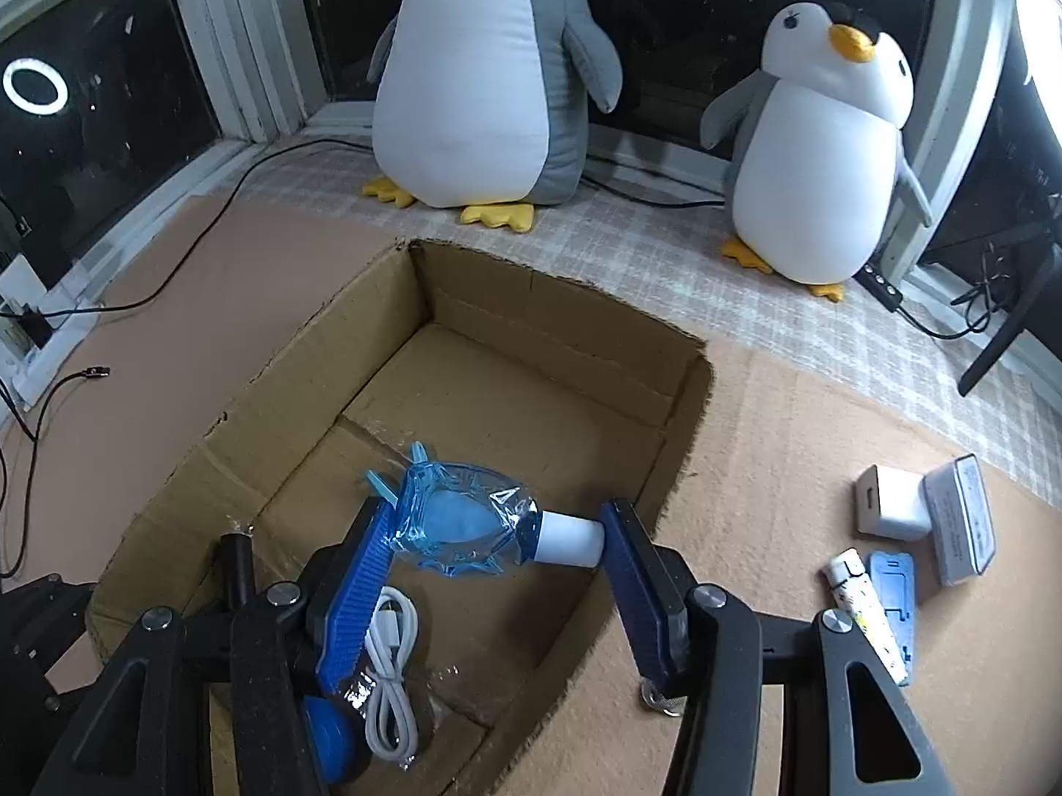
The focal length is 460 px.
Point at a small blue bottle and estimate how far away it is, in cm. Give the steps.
Pixel: (462, 517)
Edge pixels: (461, 572), (499, 473)
Size in pixels = √((499 − 461)² + (572 − 473)²) = 106 px
Physical size ≈ 2.9 cm
Depth = focal length × physical size ÷ size in pixels = 460 × 2.9 ÷ 106 = 12.6 cm
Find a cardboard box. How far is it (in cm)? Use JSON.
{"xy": [519, 371], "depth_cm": 24.3}
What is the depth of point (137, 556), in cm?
14.4
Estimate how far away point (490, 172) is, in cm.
30.1
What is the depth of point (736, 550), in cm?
18.5
